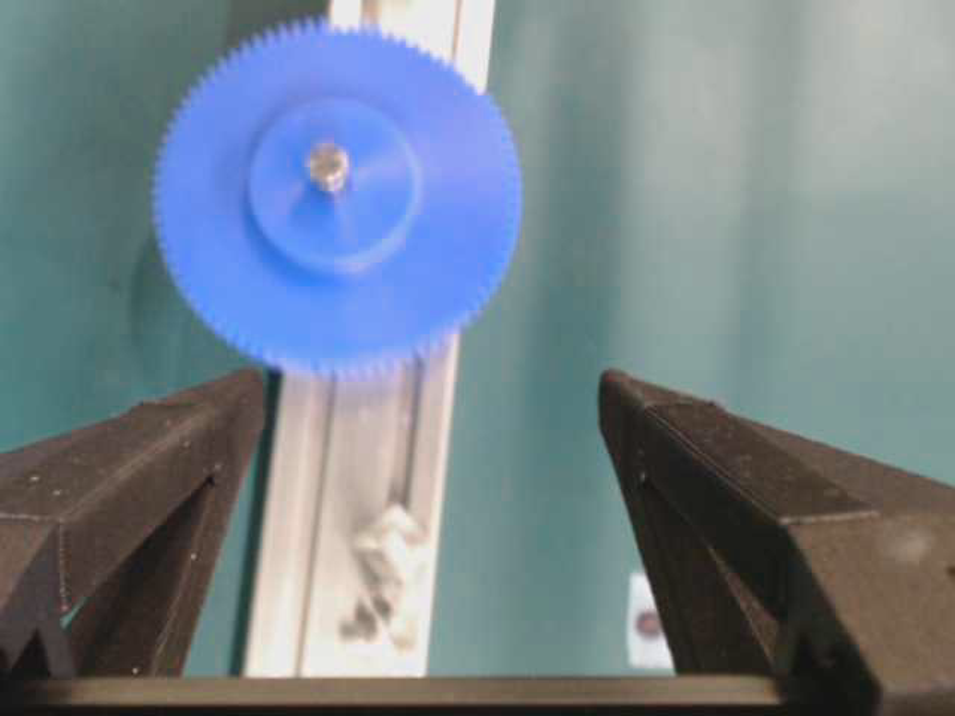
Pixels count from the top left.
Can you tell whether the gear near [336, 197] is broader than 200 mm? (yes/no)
no

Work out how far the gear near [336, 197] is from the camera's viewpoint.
0.295 m

